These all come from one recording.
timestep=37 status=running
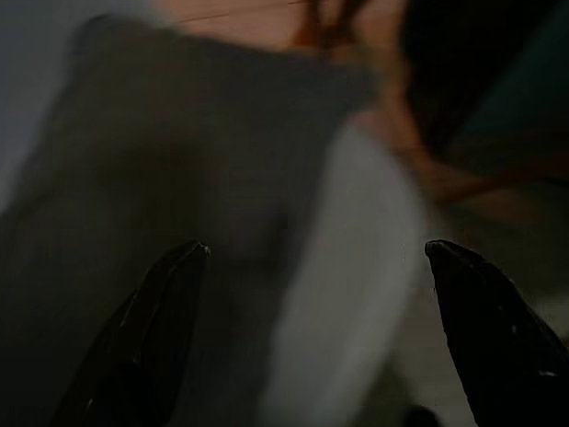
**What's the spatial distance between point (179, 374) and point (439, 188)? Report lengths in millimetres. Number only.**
966

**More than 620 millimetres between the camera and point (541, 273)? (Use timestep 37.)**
yes

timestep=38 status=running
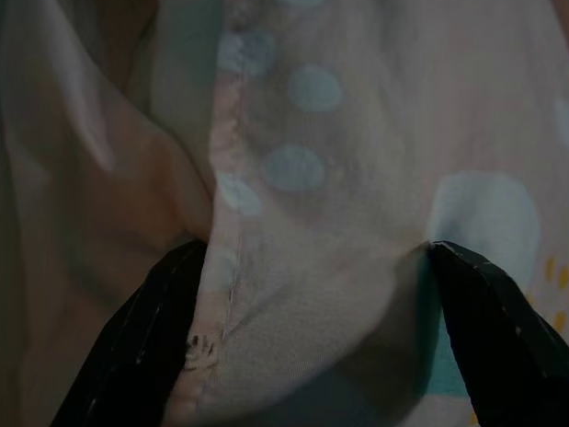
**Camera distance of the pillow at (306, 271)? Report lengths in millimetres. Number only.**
91

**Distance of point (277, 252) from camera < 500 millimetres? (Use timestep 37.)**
yes

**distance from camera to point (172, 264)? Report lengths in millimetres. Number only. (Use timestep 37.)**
92

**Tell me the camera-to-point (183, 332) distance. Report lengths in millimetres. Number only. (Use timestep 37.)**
92

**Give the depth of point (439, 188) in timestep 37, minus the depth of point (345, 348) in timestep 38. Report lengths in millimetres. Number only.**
855

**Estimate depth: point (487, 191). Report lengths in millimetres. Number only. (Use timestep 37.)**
959

